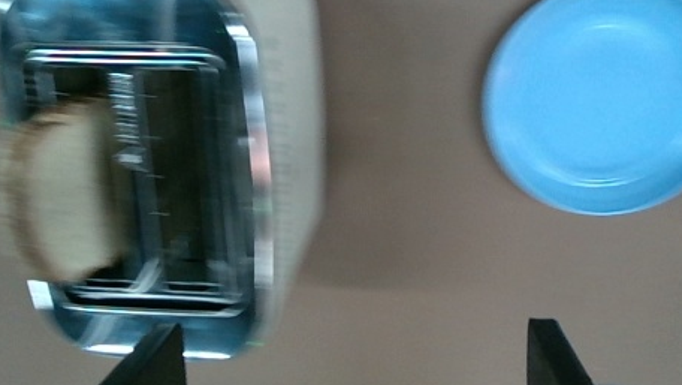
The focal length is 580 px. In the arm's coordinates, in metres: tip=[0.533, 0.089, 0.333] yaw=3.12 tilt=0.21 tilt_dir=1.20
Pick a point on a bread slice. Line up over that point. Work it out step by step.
Bread slice: pixel (54, 216)
Spot straight below the gripper: (413, 71)
Offset right in the image ≈ -0.184 m
Offset up in the image ≈ -0.031 m
Image right, in the arm's axes = (cos(yaw), sin(yaw)) = (cos(3.12), sin(3.12)) = (-1.000, 0.022)
Image up, in the arm's axes = (-sin(yaw), cos(yaw)) = (-0.022, -1.000)
Move = offset right × image right + offset up × image up = -0.184 × (-1.000, 0.022) + (-0.031) × (-0.022, -1.000) = (0.185, 0.027) m
Target = tip + move = (0.533, 0.089) + (0.185, 0.027) = (0.718, 0.116) m
Distance to move = √(0.185² + 0.027²) = 0.187 m
Lined up to begin with (within 0.02 m)? 0.187 ≥ 0.02, so no
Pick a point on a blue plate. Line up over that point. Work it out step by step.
Blue plate: pixel (612, 101)
Spot straight below the gripper: (413, 71)
Offset right in the image ≈ 0.166 m
Offset up in the image ≈ -0.024 m
Image right, in the arm's axes = (cos(yaw), sin(yaw)) = (cos(3.12), sin(3.12)) = (-1.000, 0.022)
Image up, in the arm's axes = (-sin(yaw), cos(yaw)) = (-0.022, -1.000)
Move = offset right × image right + offset up × image up = 0.166 × (-1.000, 0.022) + (-0.024) × (-0.022, -1.000) = (-0.165, 0.028) m
Target = tip + move = (0.533, 0.089) + (-0.165, 0.028) = (0.368, 0.117) m
Distance to move = √((-0.165)² + 0.028²) = 0.167 m
Lined up to begin with (within 0.02 m)? 0.167 ≥ 0.02, so no
